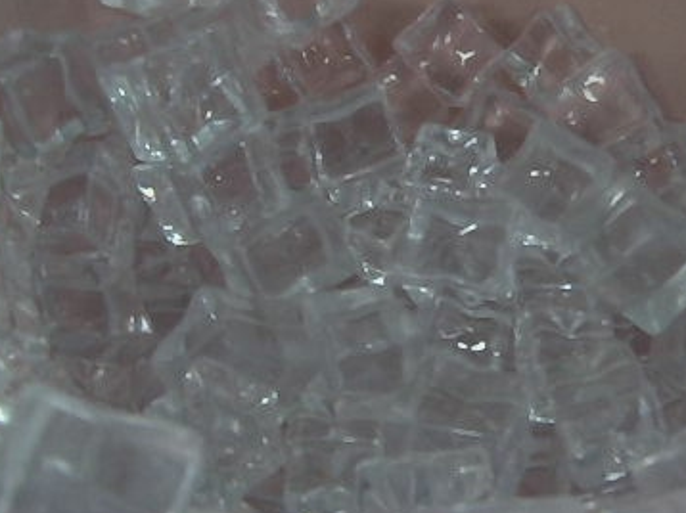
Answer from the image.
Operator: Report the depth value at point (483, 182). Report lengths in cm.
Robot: About 20.5 cm
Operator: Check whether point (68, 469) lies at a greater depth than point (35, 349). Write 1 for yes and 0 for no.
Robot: 0
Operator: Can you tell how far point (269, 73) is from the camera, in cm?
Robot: About 22.4 cm
